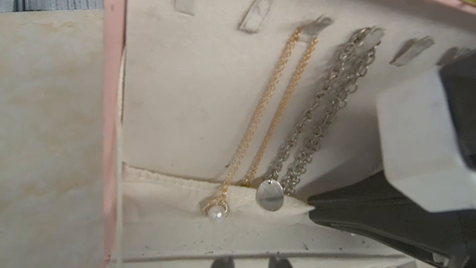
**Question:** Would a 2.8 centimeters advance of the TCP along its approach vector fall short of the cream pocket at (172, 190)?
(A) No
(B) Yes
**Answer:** B

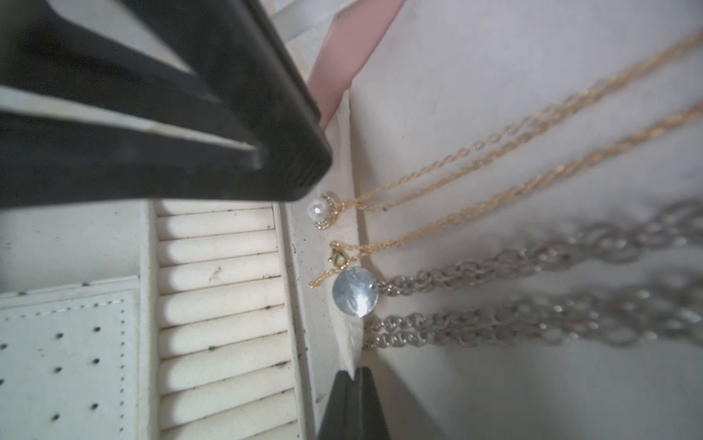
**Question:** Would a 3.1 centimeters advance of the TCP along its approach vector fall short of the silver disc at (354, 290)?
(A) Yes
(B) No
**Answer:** B

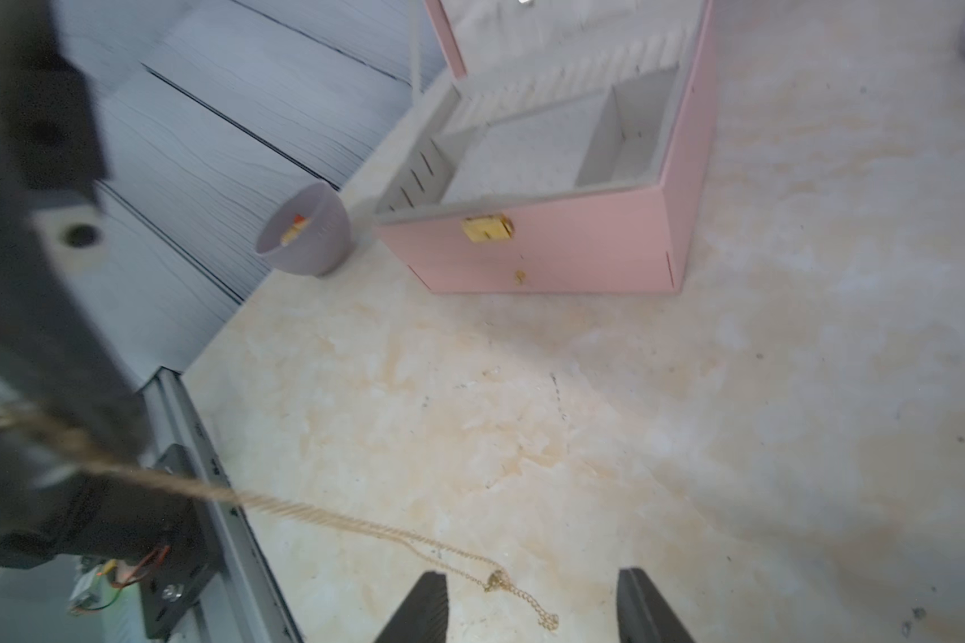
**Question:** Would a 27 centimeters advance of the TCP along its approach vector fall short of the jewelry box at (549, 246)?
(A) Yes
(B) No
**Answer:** B

